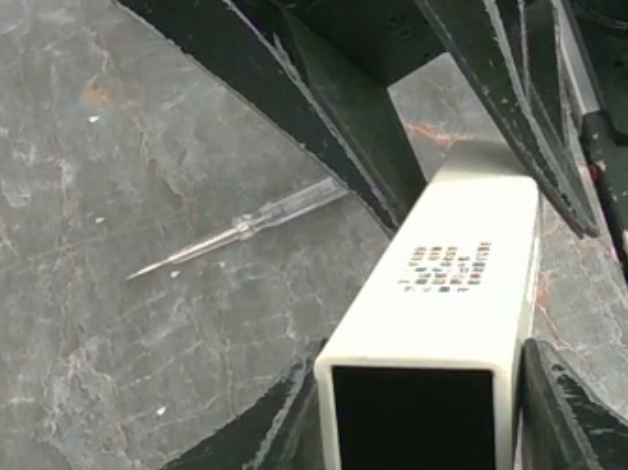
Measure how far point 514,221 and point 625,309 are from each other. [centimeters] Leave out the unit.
22.2

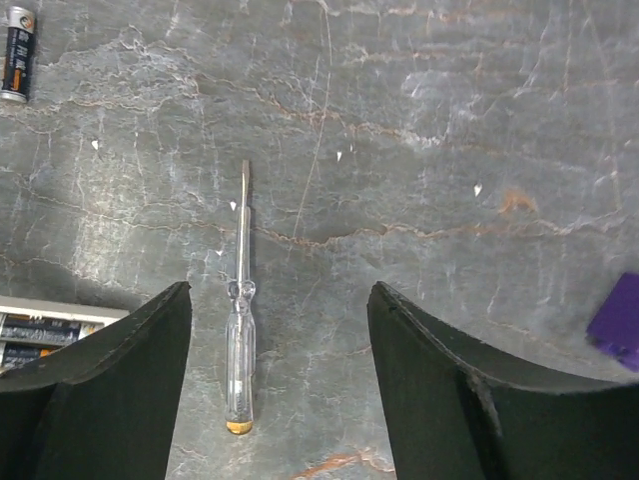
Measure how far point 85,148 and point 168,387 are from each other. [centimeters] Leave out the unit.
14.0

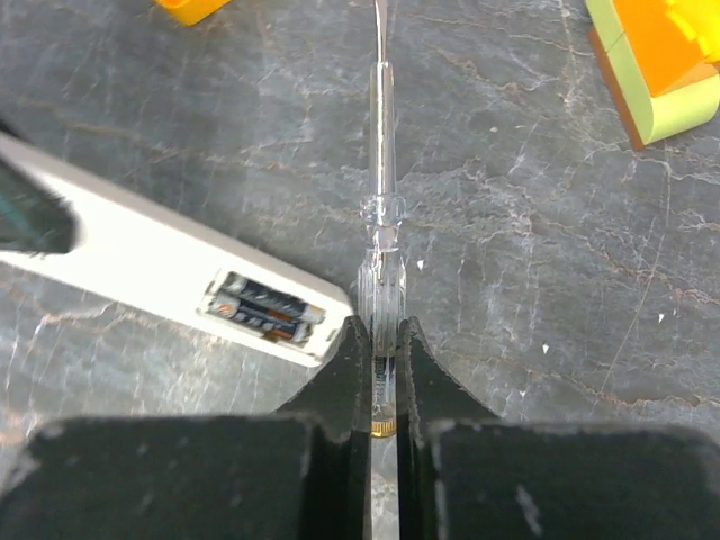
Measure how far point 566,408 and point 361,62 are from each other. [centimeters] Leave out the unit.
19.7

